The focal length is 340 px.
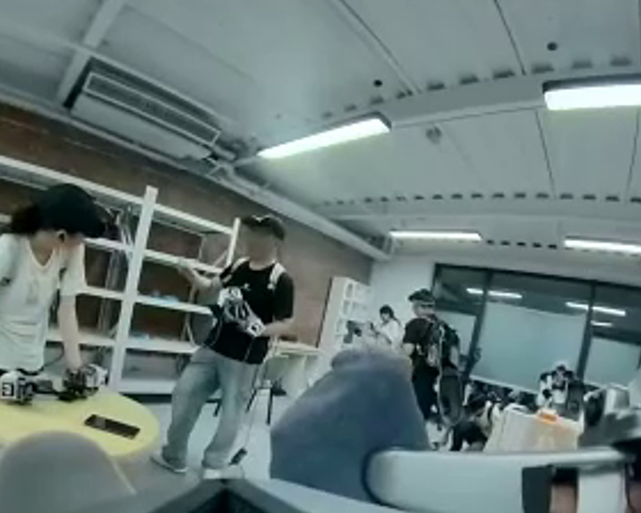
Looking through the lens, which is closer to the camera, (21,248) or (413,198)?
(21,248)

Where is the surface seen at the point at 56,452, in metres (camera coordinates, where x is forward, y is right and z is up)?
(0.495, -0.525, -0.399)

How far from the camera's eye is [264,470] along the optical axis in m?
2.046

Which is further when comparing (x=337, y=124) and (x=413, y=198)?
(x=413, y=198)

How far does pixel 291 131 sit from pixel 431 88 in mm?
1302

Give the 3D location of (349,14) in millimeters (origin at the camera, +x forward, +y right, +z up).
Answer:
(1744, 208, 1272)

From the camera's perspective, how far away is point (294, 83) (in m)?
2.453

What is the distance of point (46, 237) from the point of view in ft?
2.769

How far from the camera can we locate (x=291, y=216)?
4.512 metres

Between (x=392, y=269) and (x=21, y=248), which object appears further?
(x=392, y=269)

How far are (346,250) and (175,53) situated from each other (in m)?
3.953

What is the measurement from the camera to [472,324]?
531.8 cm

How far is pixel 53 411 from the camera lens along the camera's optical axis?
727 mm

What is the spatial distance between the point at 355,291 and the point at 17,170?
4622mm

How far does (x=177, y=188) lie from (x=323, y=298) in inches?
108.44

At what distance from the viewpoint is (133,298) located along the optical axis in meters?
2.464

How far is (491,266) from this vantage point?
533.1cm

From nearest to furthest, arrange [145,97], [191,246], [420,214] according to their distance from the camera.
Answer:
[145,97] < [191,246] < [420,214]

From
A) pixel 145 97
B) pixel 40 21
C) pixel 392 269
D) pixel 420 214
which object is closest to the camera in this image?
pixel 40 21

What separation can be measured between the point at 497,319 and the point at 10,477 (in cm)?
580.5

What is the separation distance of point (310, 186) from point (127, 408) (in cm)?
375.6

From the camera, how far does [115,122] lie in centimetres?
255.4

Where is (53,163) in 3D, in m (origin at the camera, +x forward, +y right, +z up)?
(2.402, -2.216, 0.905)
